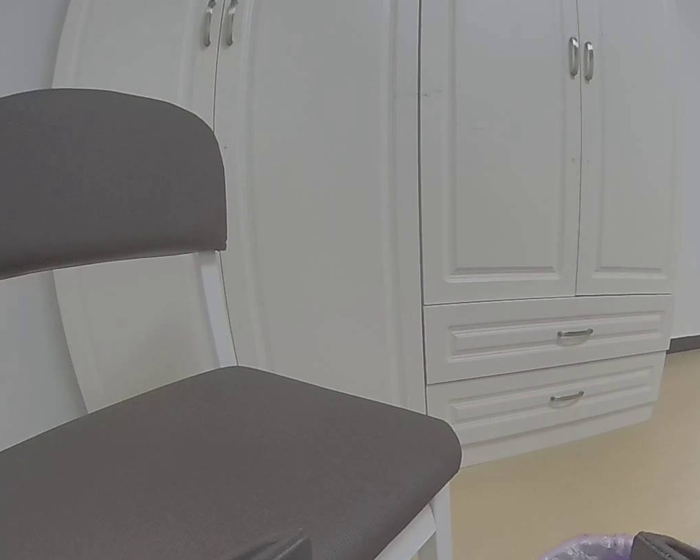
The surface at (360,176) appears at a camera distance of 726 millimeters.
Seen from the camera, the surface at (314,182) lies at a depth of 724 millimeters.
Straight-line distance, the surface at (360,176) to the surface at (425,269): 229 millimeters.
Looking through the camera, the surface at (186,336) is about 735 millimeters away.
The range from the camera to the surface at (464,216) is 740 millimeters.
